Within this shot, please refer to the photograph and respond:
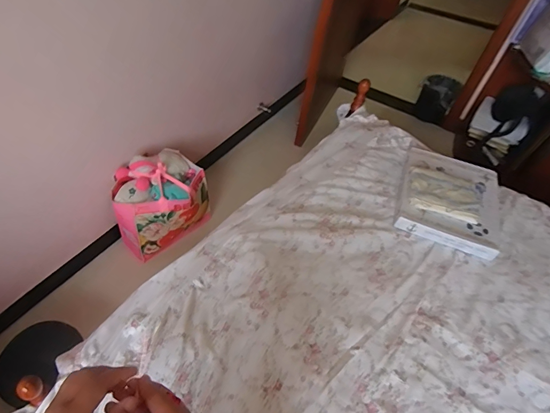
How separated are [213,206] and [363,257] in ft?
3.021

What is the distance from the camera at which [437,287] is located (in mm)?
1130

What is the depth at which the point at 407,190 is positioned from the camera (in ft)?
4.299

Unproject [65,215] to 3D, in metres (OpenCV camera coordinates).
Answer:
(-0.847, 0.038, 1.377)

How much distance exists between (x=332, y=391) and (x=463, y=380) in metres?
0.341

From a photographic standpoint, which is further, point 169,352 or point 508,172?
point 508,172

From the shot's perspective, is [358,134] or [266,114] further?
[266,114]

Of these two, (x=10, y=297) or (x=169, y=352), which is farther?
(x=10, y=297)

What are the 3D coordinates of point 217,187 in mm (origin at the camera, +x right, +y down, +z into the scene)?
(-316, -93, 1945)

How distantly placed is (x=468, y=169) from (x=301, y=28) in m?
1.358

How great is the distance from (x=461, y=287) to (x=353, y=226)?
342mm

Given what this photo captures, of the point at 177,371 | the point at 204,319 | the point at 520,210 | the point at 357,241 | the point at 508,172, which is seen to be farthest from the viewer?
the point at 508,172

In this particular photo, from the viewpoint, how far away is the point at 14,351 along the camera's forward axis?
110.7cm

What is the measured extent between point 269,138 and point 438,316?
1475 millimetres

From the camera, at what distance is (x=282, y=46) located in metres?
2.286

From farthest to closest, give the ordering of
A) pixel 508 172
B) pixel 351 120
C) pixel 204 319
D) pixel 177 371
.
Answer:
1. pixel 508 172
2. pixel 351 120
3. pixel 204 319
4. pixel 177 371

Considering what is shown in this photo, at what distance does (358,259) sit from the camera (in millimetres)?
1131

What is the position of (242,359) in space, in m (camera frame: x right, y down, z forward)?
(-0.082, 0.378, 0.872)

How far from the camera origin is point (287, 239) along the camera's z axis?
43.42 inches

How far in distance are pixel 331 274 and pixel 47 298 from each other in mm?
1164

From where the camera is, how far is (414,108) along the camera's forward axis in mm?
2505

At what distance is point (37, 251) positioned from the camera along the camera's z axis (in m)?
1.309

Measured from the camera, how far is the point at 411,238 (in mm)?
1224
